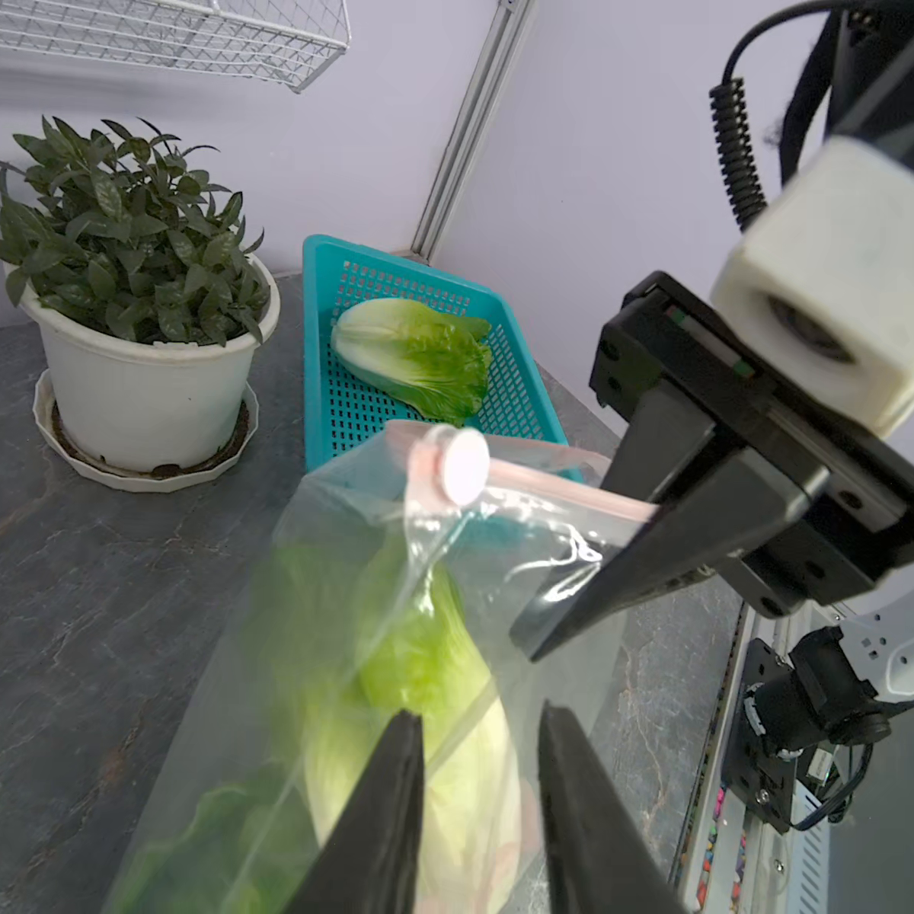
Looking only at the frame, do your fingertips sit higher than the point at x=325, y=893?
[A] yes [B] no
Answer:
A
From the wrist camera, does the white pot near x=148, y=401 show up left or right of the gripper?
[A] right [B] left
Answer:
B
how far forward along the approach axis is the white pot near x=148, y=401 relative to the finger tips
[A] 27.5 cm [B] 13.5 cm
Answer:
A
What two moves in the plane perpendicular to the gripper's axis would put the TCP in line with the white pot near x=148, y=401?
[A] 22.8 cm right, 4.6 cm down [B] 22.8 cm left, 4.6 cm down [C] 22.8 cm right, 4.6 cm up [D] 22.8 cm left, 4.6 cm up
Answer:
B
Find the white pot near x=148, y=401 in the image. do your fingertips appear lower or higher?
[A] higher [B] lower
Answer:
B
